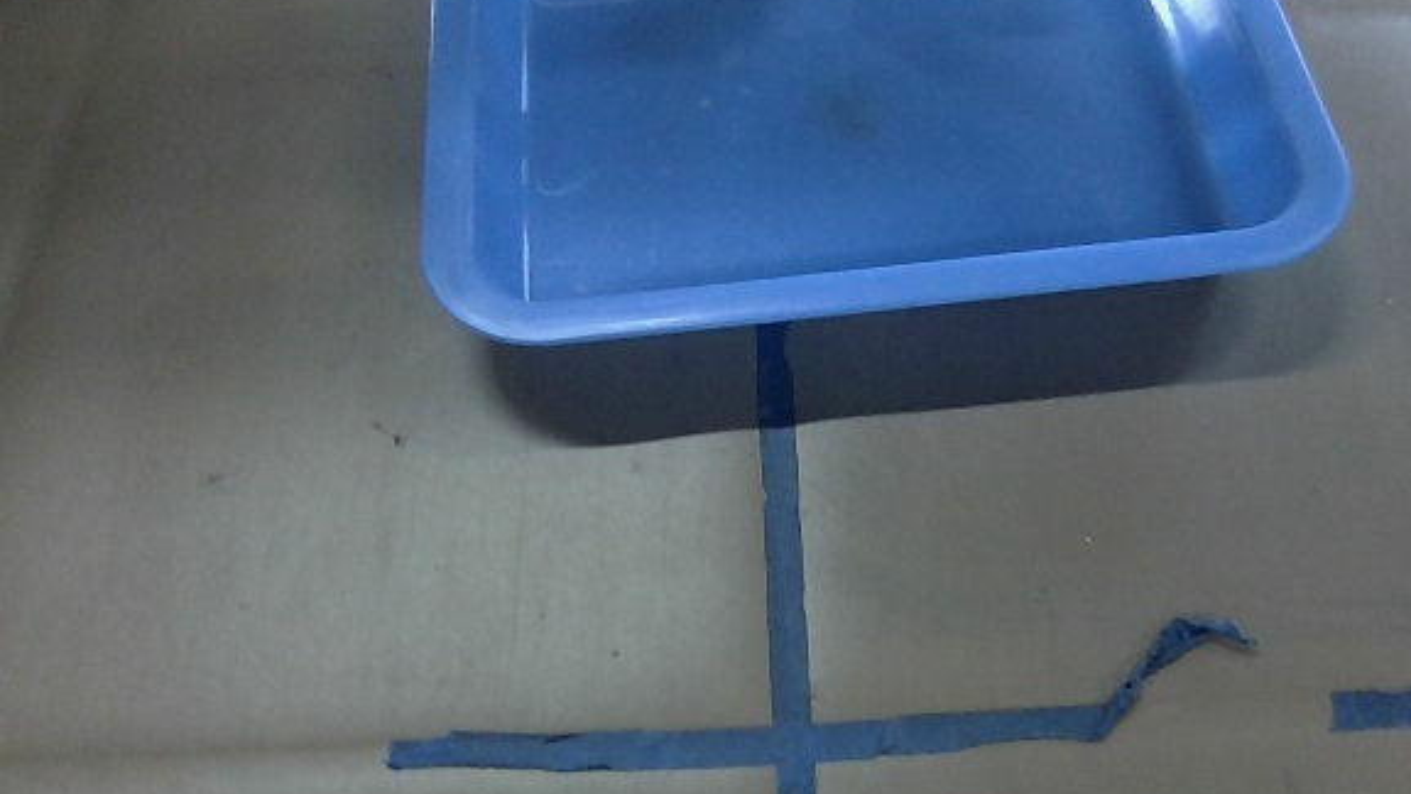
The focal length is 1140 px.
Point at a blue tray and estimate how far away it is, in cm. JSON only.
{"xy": [694, 133], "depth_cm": 37.0}
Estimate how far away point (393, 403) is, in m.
0.329
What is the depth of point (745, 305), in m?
0.301
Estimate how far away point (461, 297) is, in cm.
30.5
